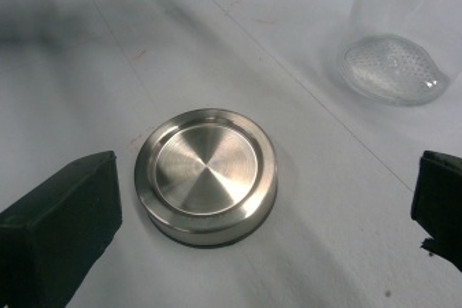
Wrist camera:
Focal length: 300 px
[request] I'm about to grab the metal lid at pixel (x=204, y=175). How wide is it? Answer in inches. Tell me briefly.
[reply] Roughly 2.7 inches.
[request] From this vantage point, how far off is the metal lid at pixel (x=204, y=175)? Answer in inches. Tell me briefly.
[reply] That's 5.8 inches.
